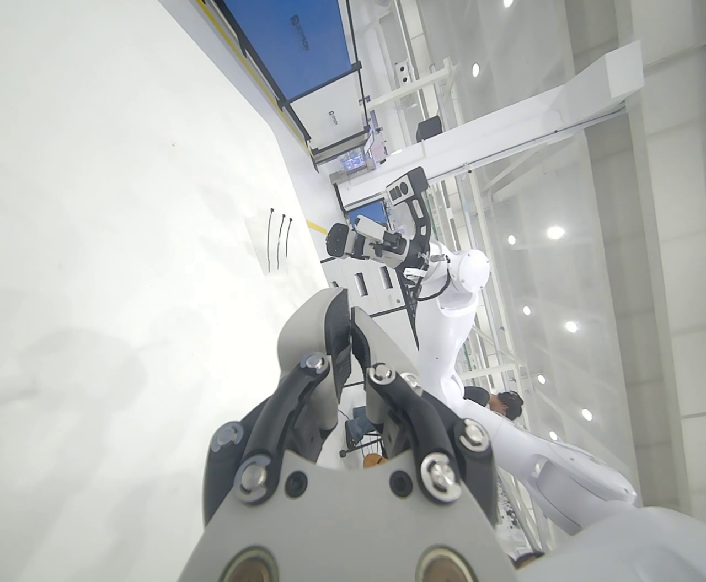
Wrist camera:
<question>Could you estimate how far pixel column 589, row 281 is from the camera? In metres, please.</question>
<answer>2.855 m</answer>
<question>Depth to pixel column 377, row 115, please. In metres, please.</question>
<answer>4.185 m</answer>
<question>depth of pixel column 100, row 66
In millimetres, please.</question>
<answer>205 mm</answer>
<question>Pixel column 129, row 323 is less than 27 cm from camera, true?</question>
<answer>yes</answer>
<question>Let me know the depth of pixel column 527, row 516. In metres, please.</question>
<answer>3.541 m</answer>
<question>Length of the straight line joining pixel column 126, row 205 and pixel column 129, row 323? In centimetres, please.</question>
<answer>10.1 cm</answer>
